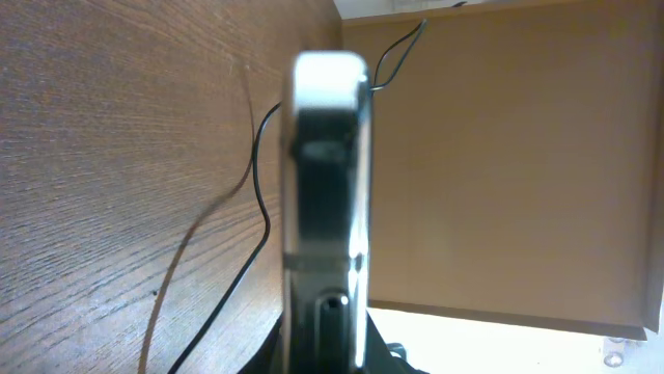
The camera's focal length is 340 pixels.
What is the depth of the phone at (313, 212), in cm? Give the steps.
True span ~ 1.5 cm
Endpoints: (282, 212), (368, 212)
Span in the image = 368 - 282 = 86 px
Distance from the camera = focal length * true span / span in the image = 340 * 1.5 / 86 = 5.9 cm
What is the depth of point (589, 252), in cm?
87.5
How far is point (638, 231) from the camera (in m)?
0.848
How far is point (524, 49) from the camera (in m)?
0.849
